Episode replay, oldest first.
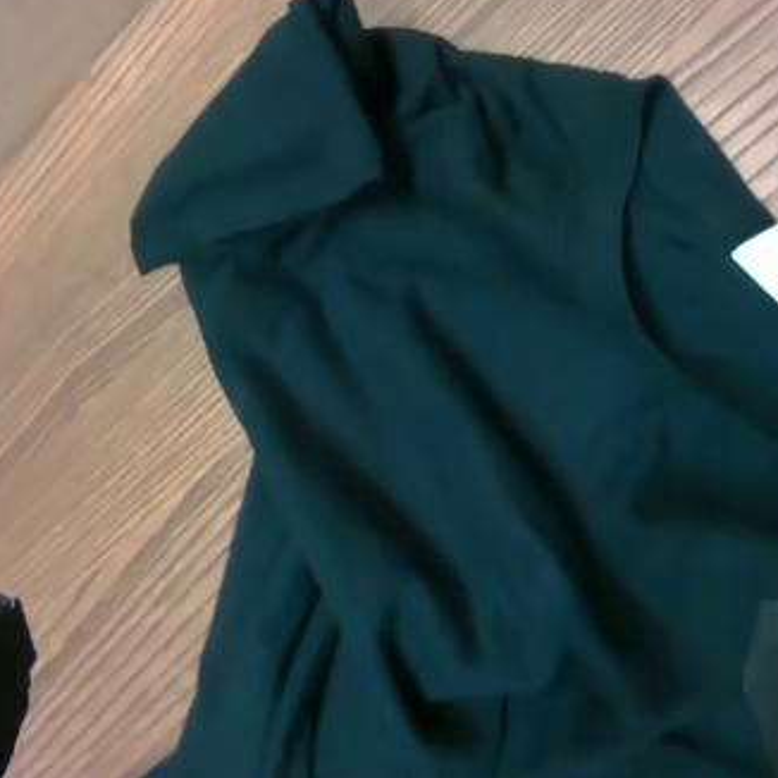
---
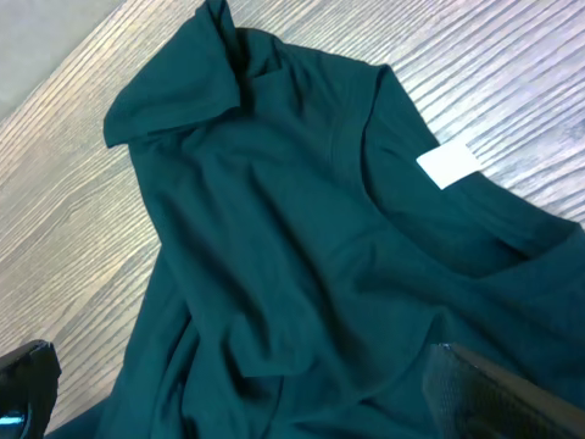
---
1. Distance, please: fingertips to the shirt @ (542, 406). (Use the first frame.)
The Euclidean distance from the gripper fingertips to the shirt @ (542, 406) is 23.6 centimetres.
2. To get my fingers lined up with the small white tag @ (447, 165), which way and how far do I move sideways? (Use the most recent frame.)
Laterally, the small white tag @ (447, 165) lies away from the gripper tips by 14.9 centimetres to the right.
